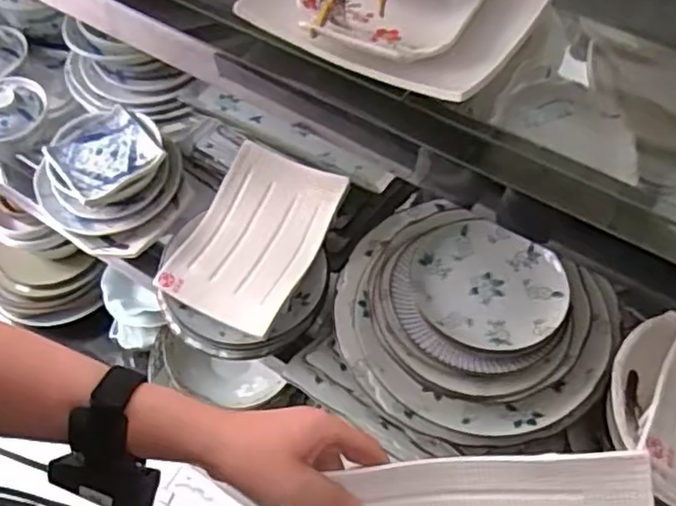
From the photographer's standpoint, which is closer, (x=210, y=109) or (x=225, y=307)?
(x=225, y=307)

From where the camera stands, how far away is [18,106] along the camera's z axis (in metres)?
0.958

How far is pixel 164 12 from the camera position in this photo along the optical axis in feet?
2.132

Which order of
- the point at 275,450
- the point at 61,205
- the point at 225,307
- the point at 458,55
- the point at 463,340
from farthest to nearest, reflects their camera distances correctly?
the point at 61,205
the point at 225,307
the point at 463,340
the point at 458,55
the point at 275,450

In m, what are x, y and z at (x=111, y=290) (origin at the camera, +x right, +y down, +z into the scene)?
(-0.463, 0.078, 1.305)

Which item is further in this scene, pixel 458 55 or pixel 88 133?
pixel 88 133

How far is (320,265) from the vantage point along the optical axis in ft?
2.630

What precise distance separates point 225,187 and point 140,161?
14.8cm

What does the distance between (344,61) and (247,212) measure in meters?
0.273

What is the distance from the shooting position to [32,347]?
0.390m

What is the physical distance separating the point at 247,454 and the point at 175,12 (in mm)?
460

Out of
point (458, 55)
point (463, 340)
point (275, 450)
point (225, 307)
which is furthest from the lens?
point (225, 307)

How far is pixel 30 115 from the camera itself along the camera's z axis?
965 mm

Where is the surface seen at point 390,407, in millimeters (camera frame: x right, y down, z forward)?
(51, 162, 693)

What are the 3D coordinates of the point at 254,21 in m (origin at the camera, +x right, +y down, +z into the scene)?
(-0.076, -0.198, 0.583)

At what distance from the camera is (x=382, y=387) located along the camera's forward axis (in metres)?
0.692

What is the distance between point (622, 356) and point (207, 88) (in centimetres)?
59.5

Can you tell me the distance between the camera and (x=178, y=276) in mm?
747

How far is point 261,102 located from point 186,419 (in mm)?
543

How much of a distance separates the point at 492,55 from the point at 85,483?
440mm

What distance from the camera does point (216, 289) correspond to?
29.30 inches

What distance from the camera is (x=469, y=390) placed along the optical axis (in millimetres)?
650
